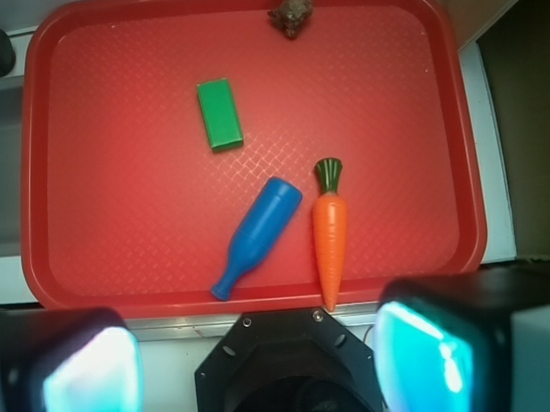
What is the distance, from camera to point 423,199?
308 millimetres

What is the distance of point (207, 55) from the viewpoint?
1.020 feet

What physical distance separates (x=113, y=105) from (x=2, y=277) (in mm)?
191

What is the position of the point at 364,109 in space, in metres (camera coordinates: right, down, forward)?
(0.085, -0.091, 0.314)

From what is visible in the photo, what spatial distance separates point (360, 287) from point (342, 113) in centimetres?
15.9

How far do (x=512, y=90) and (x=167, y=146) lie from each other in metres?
0.324

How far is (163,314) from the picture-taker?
10.55 inches

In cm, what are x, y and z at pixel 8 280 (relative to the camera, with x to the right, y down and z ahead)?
(-24.7, 6.9, 28.0)

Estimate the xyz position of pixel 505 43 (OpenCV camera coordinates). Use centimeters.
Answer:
(21.6, -15.2, 29.8)

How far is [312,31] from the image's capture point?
32.1 cm

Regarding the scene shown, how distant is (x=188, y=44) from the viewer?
0.311 meters

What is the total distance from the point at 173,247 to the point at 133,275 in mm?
42

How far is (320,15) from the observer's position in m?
0.323

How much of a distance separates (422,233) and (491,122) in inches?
5.31

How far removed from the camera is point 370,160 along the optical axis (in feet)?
1.012

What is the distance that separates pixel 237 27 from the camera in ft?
1.037

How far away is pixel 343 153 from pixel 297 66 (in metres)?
0.095

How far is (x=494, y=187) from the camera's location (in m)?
0.317
